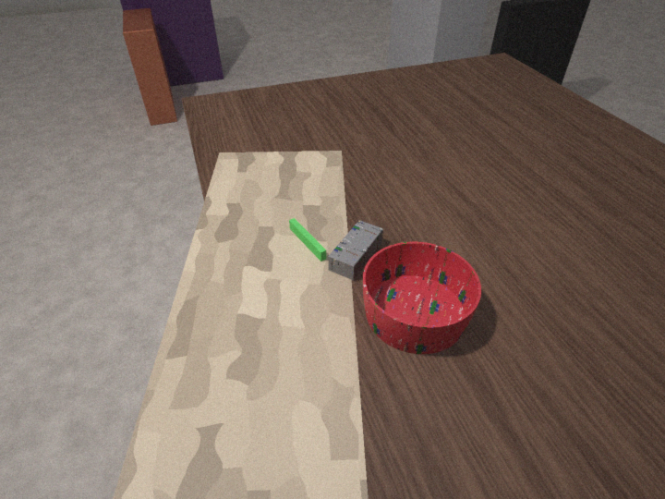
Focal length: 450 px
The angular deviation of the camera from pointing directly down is 47°.
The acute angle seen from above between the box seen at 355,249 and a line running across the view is 60°.
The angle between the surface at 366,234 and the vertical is 90°.
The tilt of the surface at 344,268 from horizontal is 89°.
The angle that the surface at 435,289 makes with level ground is 0°.
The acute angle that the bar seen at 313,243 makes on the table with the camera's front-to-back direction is 34°.
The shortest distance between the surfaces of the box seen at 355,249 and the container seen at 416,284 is 2.7 cm.
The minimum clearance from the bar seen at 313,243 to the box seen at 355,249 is 1.3 cm.
